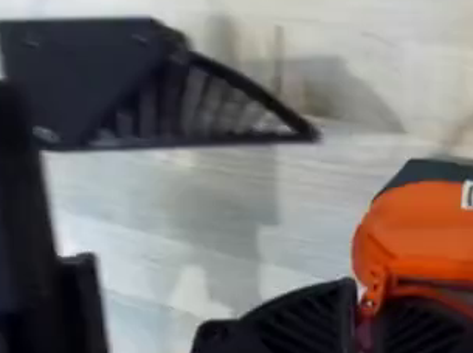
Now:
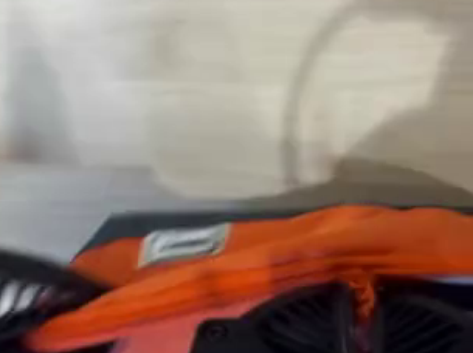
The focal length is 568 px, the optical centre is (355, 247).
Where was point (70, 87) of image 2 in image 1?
[380, 47]
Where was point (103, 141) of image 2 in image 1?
[398, 104]
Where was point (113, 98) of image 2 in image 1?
[421, 62]
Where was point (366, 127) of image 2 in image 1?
out of view
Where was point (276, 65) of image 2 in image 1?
out of view
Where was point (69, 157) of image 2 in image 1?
[359, 116]
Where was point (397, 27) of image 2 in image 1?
out of view
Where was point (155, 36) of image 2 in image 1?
out of view
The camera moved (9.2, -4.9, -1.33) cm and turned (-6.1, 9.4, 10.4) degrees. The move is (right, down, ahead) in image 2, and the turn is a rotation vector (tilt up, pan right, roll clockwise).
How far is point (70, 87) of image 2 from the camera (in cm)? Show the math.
Match in image 1: (380, 47)
Lens distortion: small
Without the rotation = (380, 47) rotated by (6.1, -9.4, -10.4) degrees = (241, -19)
Shift in x = 241 - 70 = 171 px
Pixels from centre = 241 - 355 = -114 px
Depth = (focal length * move right - pixels from centre * move ahead) / shift = (568 * 9.2 - (-114) * (-1.33)) / 171 = (5225.6 - 151.62) / 171 = 5073.98 / 171 = 29.7 cm
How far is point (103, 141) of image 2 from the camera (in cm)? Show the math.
Match in image 1: (398, 104)
Lens distortion: small
Without the rotation = (398, 104) rotated by (6.1, -9.4, -10.4) degrees = (272, 40)
Shift in x = 272 - 103 = 169 px
Pixels from centre = 272 - 355 = -83 px
Depth = (focal length * move right - pixels from centre * move ahead) / shift = (568 * 9.2 - (-83) * (-1.33)) / 169 = (5225.6 - 110.39) / 169 = 5115.21 / 169 = 30.3 cm
